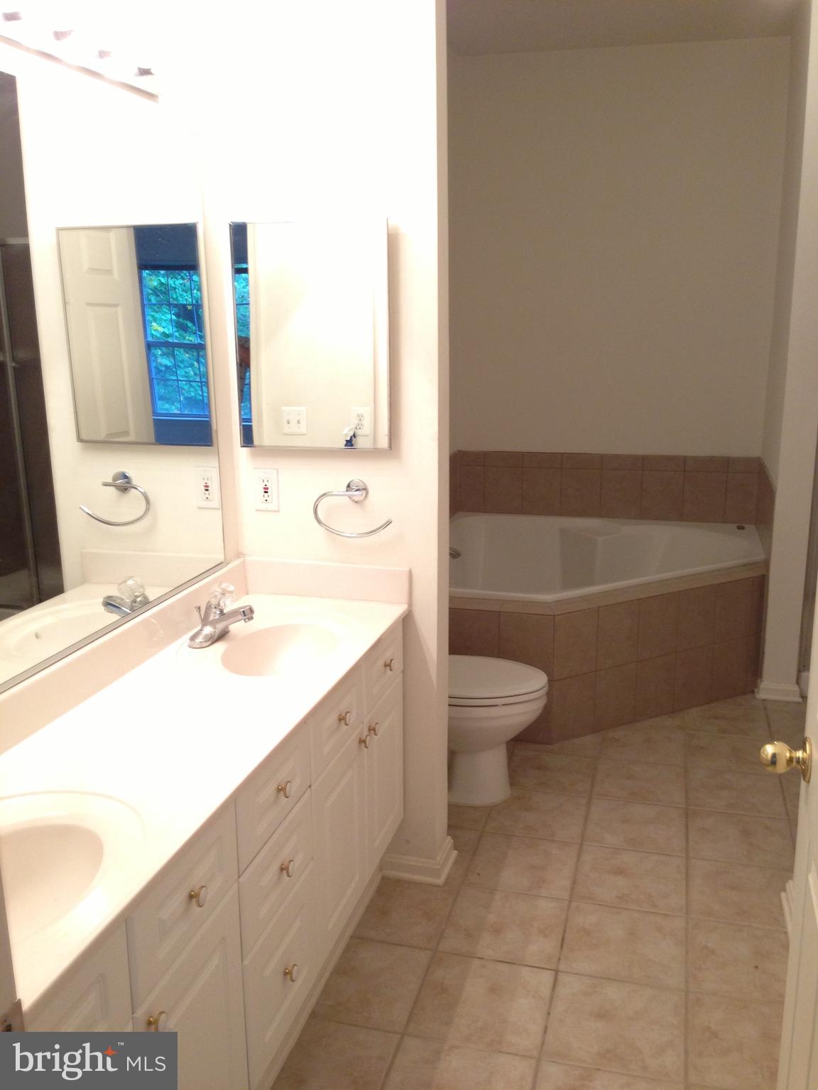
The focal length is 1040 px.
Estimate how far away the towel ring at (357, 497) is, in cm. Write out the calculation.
Edges: (331, 490), (366, 538)
Real span ≈ 15.6 cm
Apparent span = sqrt((366 - 331)^2 + (538 - 490)^2) = 59 px
Distance = focal length * real span / apparent span = 1040 * 15.6 / 59 = 275.0 cm
